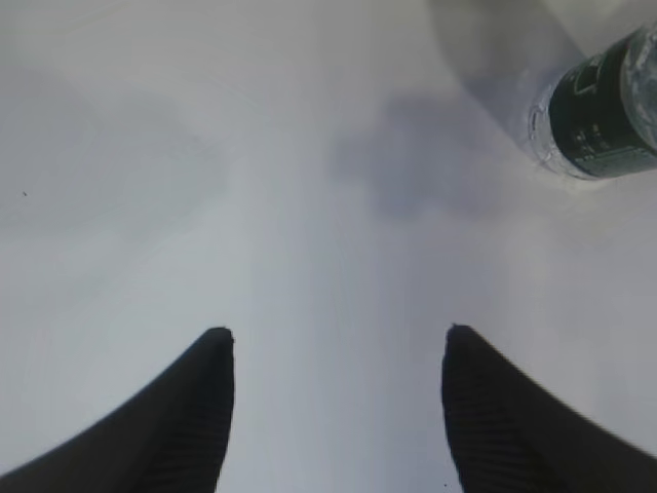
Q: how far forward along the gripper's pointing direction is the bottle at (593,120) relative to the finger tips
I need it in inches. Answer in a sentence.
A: For the fingertips to be even with the bottle at (593,120), the arm must advance 4.5 inches.
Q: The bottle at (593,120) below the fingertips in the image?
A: No.
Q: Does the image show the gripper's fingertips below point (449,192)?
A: Yes.
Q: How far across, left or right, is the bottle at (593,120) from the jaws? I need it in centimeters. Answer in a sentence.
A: The lateral offset of the bottle at (593,120) from the gripper fingertips is 10.7 centimeters right.
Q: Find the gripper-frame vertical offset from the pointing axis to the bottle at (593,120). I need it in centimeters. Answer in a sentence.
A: The up/down offset of the bottle at (593,120) from the tool axis, in the gripper frame, is 3.9 centimeters up.
